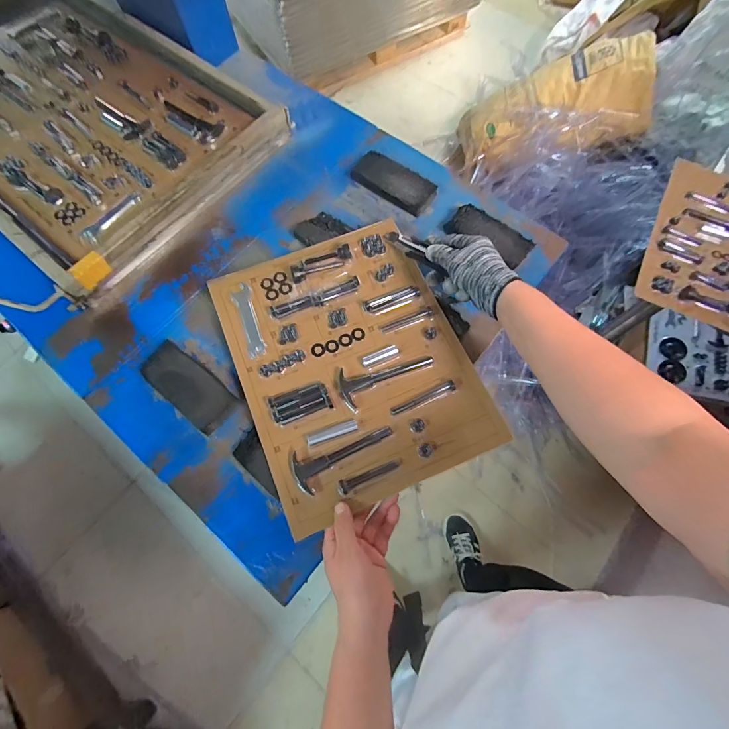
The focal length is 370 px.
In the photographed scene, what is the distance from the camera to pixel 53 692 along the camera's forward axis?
111.8 centimetres

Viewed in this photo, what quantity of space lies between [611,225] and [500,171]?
536 millimetres

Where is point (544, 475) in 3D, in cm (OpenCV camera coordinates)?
(70.5, 43.5, 145.7)

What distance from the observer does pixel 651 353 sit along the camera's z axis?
1.260 meters

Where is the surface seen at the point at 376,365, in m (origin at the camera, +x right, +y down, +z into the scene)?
(0.017, 0.001, 0.524)

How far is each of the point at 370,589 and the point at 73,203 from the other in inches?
30.58

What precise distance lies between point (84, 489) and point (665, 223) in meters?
2.061

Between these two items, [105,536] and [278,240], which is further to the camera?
[105,536]

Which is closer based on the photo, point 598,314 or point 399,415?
point 399,415

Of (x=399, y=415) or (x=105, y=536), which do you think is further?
(x=105, y=536)

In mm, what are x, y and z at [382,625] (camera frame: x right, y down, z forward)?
(19, 271, 385)

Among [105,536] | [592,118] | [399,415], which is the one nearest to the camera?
[399,415]

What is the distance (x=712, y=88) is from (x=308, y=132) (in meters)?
2.155

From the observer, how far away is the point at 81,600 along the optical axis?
1.352 meters

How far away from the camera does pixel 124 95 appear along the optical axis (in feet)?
2.456

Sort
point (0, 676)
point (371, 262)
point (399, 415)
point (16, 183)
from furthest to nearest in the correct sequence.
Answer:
point (0, 676)
point (16, 183)
point (371, 262)
point (399, 415)

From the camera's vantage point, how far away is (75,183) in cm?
66.0

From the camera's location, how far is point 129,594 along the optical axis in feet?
4.484

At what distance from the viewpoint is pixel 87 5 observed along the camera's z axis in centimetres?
85.7

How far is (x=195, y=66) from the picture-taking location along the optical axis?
2.469 ft

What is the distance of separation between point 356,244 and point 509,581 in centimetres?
123.8

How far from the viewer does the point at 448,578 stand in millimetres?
1305

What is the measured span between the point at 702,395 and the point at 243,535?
1.430m
